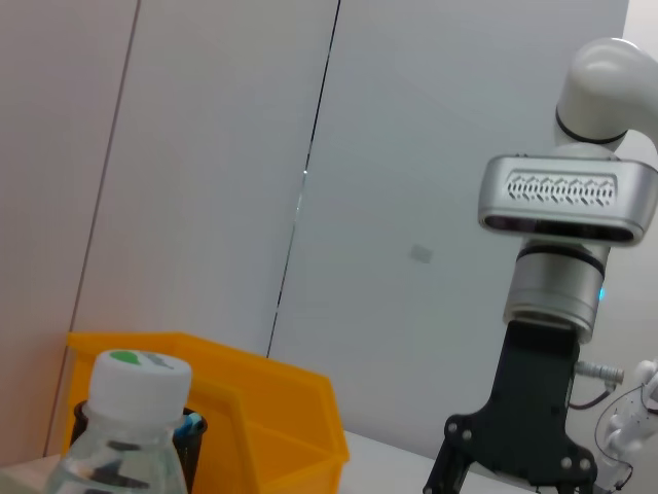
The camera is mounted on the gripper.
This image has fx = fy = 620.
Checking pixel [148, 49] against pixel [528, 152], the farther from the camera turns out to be pixel [528, 152].
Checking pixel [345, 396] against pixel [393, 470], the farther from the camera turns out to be pixel [345, 396].
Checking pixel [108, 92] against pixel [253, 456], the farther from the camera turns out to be pixel [108, 92].
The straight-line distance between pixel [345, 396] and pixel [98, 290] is 43 centimetres.
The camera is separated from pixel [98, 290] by 59 centimetres.
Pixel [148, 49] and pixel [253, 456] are 39 centimetres apart.
